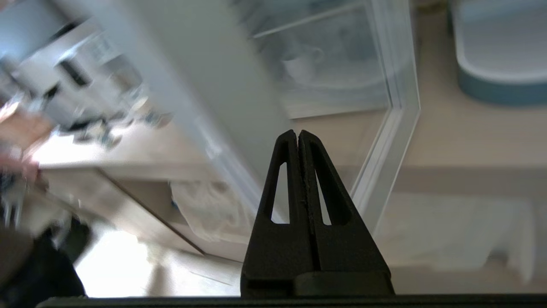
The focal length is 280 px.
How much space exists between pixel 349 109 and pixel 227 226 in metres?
0.827

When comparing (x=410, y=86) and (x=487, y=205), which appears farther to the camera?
(x=487, y=205)

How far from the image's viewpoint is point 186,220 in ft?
4.374

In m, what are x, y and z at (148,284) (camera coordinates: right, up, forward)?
(-0.815, -0.842, 1.763)

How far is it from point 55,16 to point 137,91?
94.1cm

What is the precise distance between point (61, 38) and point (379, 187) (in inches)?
58.41

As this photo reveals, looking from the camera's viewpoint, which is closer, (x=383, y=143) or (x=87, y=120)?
(x=383, y=143)

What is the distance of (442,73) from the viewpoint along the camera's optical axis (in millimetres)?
602

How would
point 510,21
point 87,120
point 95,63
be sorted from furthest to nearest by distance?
point 87,120 → point 95,63 → point 510,21

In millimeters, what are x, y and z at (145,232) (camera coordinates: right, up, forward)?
(-891, -543, 1883)

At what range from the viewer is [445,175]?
46.9cm

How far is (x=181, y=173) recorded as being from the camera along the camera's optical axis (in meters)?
0.891

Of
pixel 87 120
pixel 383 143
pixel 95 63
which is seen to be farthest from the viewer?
pixel 87 120

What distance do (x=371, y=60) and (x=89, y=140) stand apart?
1.368m

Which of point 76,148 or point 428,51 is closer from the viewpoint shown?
point 428,51

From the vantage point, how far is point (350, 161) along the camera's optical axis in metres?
0.539

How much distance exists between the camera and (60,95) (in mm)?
1429

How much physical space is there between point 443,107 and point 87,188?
5.558 feet

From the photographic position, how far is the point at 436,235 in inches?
29.11

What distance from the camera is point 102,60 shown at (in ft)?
3.687

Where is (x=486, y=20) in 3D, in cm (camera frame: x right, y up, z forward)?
(49.9, 31.4, 65.3)

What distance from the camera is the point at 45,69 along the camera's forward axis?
49.86 inches

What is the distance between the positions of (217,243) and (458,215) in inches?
41.82
